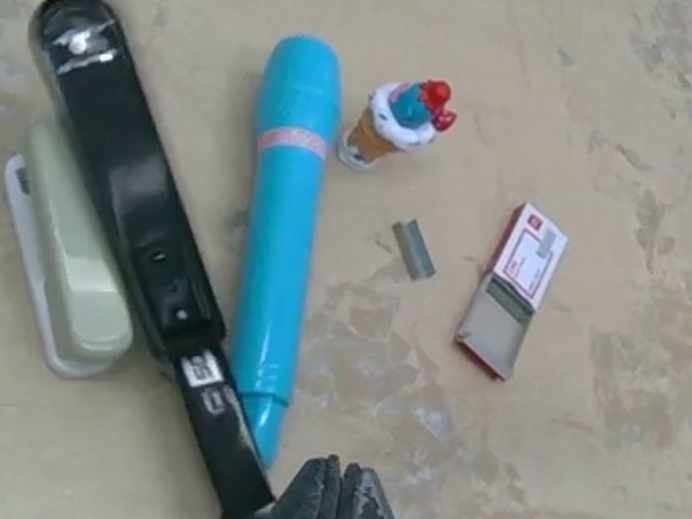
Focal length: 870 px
The small red-and-white box near 515,288 lies at roughly 534 mm from the camera.
Relative to the camera, the spot at pixel 556,93 sits at a depth of 654 mm.
Of the spot at pixel 507,353 and the spot at pixel 23,9, the camera is farther from the spot at pixel 507,353.
